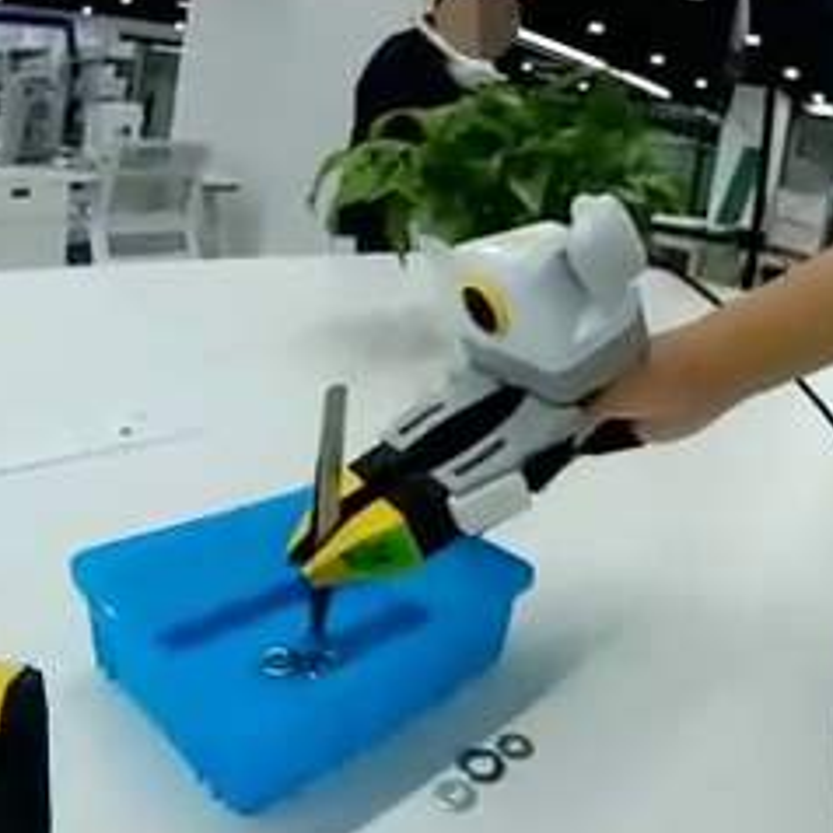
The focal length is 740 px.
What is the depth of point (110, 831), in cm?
19.1
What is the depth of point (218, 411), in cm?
57.1
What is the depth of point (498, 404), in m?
0.342
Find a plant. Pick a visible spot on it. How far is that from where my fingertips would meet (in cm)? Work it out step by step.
Where the fingertips would meet: pixel (463, 692), depth ≈ 11.6 cm
Plant: pixel (502, 159), depth ≈ 70.1 cm
Ahead = object depth − fingertip depth = 70.1 − 11.6 = 58.5 cm
Right of the fingertips ≈ 5.4 cm
Down from the fingertips ≈ -24.0 cm
Distance = √(ahead² + right² + down²) = √(58.5² + 5.4² + (-24.0)²) = 63.5 cm
